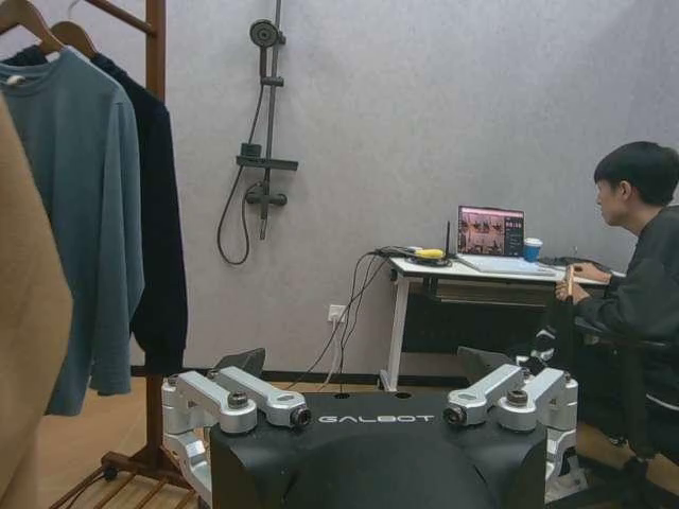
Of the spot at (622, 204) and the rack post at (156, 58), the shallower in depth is the rack post at (156, 58).
